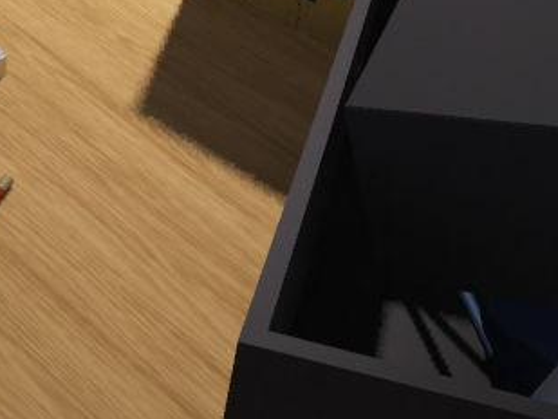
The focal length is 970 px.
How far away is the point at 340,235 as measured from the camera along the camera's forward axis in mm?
579

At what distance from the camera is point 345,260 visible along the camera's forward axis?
0.560 metres

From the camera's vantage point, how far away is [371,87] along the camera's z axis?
32.8 cm

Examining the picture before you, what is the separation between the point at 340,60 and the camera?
1.292 feet

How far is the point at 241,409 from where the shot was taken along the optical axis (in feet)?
0.888

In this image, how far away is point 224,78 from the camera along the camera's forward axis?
2.337 ft
